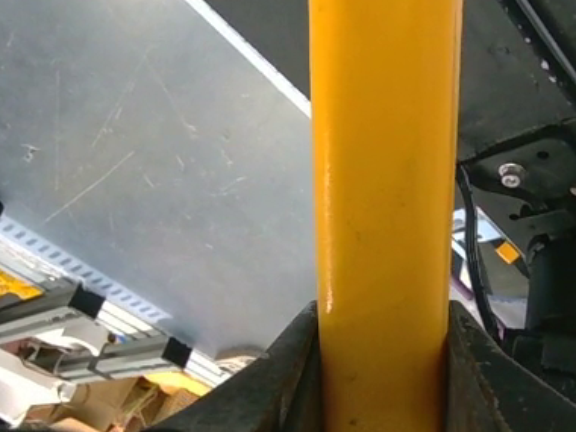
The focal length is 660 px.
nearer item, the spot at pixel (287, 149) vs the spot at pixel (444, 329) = The spot at pixel (444, 329)
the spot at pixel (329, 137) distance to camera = 3.9 inches
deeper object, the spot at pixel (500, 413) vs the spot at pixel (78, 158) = The spot at pixel (78, 158)
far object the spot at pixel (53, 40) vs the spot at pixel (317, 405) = The spot at pixel (53, 40)
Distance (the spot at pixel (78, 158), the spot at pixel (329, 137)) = 16.1 inches
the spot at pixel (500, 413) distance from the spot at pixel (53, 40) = 14.3 inches
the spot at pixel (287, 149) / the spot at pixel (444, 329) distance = 11.5 inches
